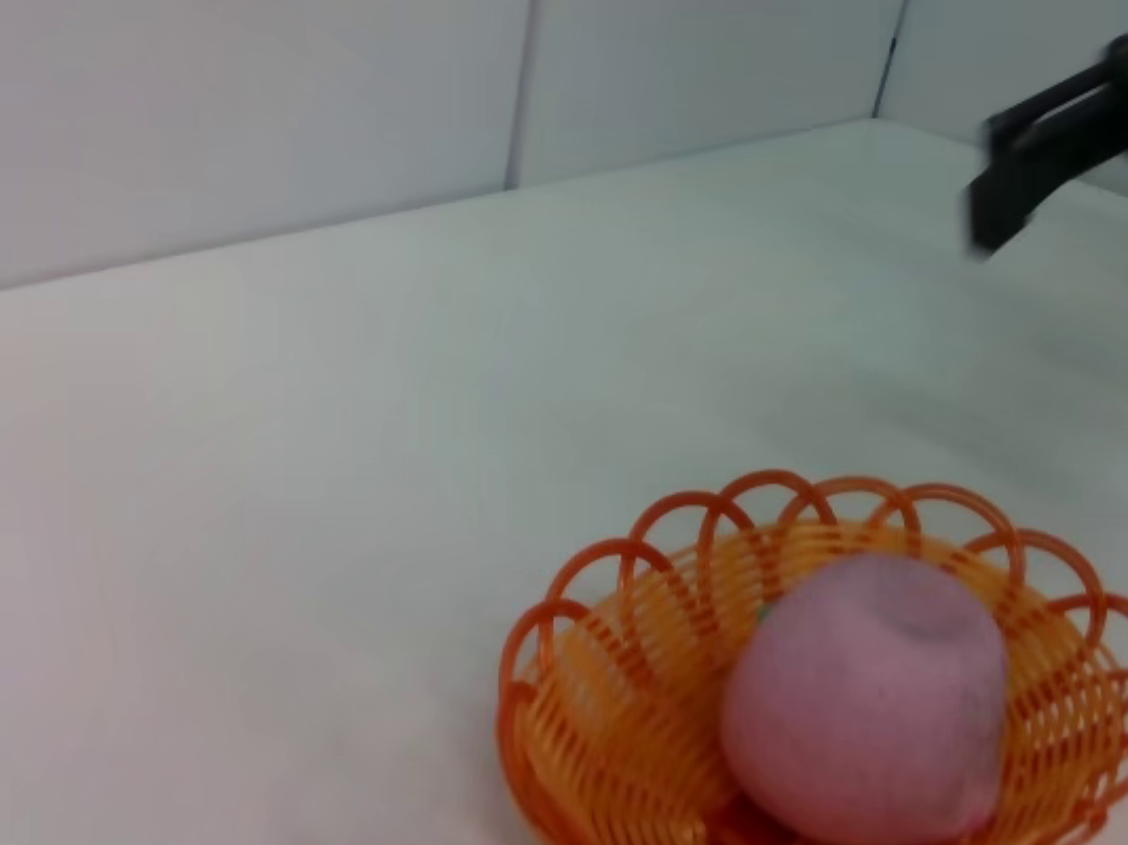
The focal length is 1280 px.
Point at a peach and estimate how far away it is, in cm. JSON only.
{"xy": [867, 698], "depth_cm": 25.7}
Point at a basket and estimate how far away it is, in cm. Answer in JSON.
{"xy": [571, 639], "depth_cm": 28.4}
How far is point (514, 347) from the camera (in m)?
0.47
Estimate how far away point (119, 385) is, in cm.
39.7
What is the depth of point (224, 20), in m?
0.46
